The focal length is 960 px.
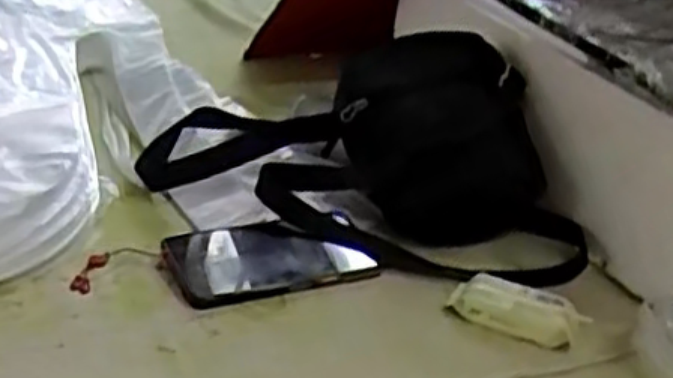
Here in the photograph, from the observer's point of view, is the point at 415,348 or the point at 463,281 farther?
the point at 463,281

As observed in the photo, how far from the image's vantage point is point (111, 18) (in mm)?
1126

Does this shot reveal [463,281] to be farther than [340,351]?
Yes

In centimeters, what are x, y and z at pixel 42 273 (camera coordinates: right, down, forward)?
(-22.0, 6.3, 70.6)

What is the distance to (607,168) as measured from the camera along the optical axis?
779 mm

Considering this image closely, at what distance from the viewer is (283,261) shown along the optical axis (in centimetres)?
74.6

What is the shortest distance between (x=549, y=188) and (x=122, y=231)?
0.357 m

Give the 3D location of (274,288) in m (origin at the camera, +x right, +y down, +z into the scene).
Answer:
(-0.048, 0.076, 0.726)

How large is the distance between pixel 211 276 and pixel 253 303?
0.039 meters

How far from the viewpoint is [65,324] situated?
66.2cm

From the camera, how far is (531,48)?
0.857 metres

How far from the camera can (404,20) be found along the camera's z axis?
3.453ft

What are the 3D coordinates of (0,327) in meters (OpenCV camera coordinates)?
(-0.235, 0.097, 0.654)

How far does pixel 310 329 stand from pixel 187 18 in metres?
0.728

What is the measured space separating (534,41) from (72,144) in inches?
16.04

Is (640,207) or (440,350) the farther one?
(640,207)

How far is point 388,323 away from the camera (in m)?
0.710

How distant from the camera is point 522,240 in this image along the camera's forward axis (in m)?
0.839

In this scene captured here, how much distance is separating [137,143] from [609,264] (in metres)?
0.452

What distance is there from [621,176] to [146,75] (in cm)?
50.4

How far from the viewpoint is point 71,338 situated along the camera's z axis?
653 millimetres
